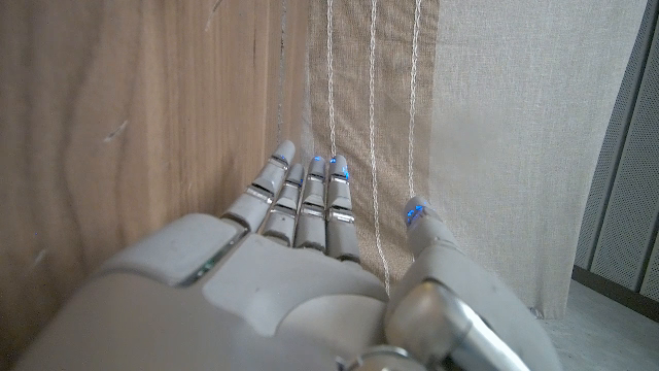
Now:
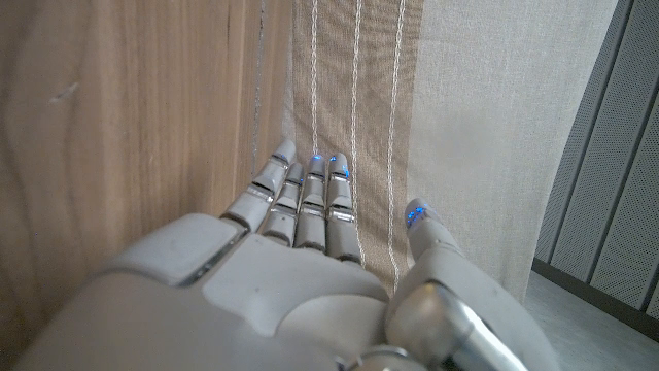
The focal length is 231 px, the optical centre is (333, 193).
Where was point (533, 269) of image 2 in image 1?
[574, 278]
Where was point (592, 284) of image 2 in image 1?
[642, 293]
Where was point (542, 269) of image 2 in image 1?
[583, 277]
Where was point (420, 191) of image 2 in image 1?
[444, 198]
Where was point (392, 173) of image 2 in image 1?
[414, 181]
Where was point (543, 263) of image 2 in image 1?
[583, 271]
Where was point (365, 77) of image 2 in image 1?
[381, 86]
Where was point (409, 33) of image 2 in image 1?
[425, 39]
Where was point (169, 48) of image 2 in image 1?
[204, 77]
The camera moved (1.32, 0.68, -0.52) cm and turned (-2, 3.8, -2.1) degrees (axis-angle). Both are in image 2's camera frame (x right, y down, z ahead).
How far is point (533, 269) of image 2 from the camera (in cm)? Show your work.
In image 1: (574, 278)
Lens distortion: small
Corrected for the turn = (574, 278) rotated by (2, -3.8, 2.1) degrees = (539, 272)
Parallax in x = 539 - 533 = 6 px, too small to triangulate
Depth by eye: about 139.2 cm
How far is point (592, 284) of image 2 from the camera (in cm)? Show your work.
In image 1: (642, 293)
Lens distortion: small, but non-square pixels can throw off triangulation
Depth by eye: about 112.1 cm
